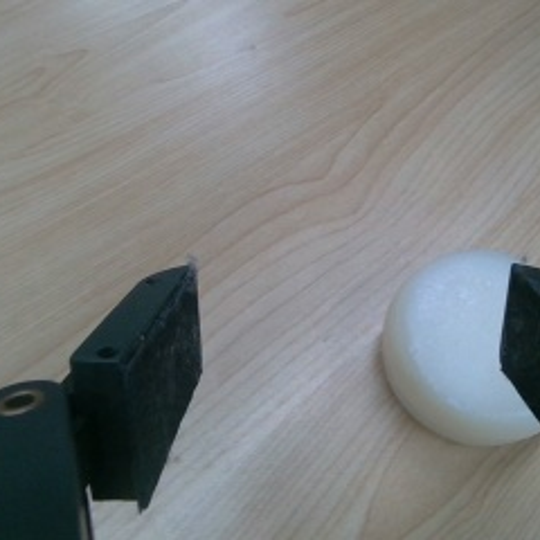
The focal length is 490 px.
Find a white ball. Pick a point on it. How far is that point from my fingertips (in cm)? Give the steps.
Where the fingertips would meet: pixel (343, 302), depth: about 11.4 cm
White ball: pixel (455, 392), depth: about 14.9 cm
Forward = object depth - fingertip depth = 14.9 - 11.4 = 3.5 cm
Right of the fingertips: about 3.7 cm
Down from the fingertips: about 3.0 cm
Distance = sqrt(forward^2 + right^2 + down^2) = sqrt(3.5^2 + 3.7^2 + 3.0^2) = 5.9 cm
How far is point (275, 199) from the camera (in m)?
0.227
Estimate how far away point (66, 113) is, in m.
0.253
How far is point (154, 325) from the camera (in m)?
0.079
